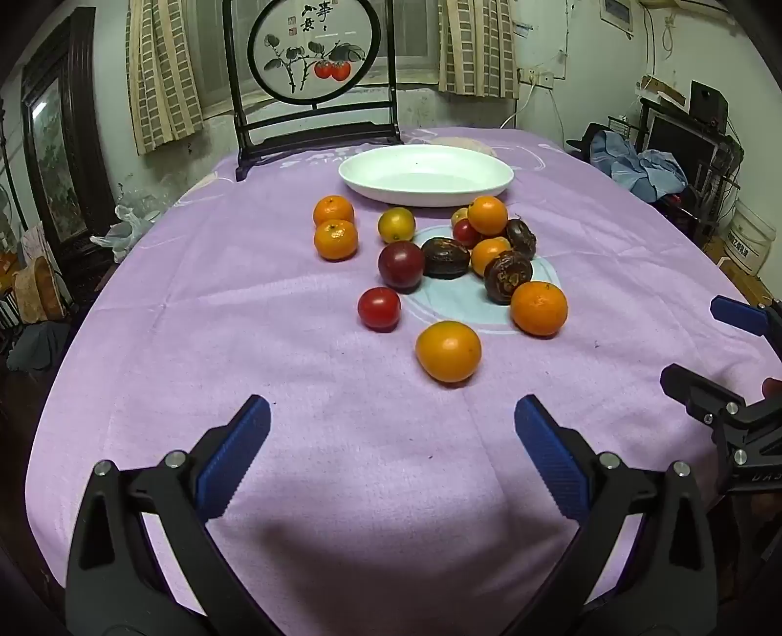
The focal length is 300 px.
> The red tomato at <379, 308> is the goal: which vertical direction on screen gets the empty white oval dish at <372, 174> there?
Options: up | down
down
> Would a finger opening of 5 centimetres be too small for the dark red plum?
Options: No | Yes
No
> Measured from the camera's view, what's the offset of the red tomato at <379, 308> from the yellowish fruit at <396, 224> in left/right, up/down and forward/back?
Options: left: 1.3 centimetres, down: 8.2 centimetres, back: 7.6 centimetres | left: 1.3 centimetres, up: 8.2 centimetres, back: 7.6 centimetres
left: 1.3 centimetres, down: 8.2 centimetres, back: 7.6 centimetres
